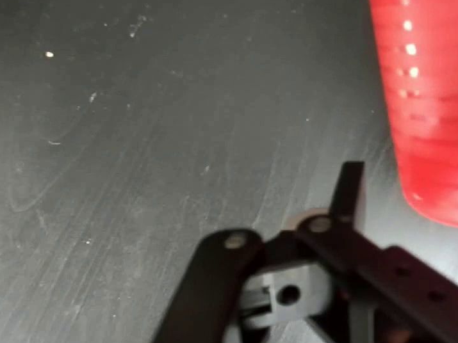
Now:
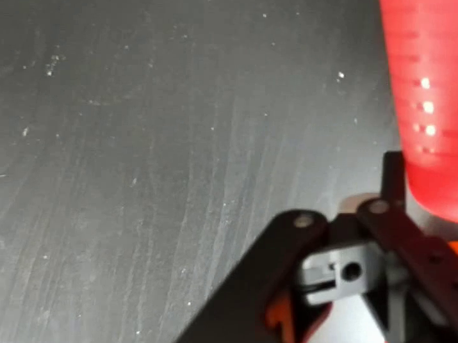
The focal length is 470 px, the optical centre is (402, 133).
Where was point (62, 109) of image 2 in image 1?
[139, 76]
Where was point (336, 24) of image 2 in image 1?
out of view
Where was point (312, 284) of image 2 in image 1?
on the gripper
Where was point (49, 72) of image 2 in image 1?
[131, 34]
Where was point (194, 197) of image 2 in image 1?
[272, 196]
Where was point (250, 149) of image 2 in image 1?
[347, 149]
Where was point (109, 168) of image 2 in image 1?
[180, 151]
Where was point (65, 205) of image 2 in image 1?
[121, 186]
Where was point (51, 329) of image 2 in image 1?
[79, 326]
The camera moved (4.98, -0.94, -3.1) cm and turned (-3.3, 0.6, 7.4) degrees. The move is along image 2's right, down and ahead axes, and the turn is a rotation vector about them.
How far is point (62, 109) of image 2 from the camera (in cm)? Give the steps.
Match in image 1: (139, 76)
Lens distortion: small
Without the rotation = (139, 76) rotated by (3.3, -0.6, -7.4) degrees = (124, 83)
Shift in x = 124 - 62 = 62 px
Pixels from centre = 124 - 402 = -278 px
Depth = (focal length * move right - pixels from centre * move ahead) / shift = (470 * 4.98 - (-278) * (-3.1)) / 62 = (2340.6 - 861.8) / 62 = 1478.8 / 62 = 23.9 cm
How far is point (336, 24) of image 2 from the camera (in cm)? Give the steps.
Match in image 1: out of view, so can't triangulate
Depth by eye: about 21.7 cm
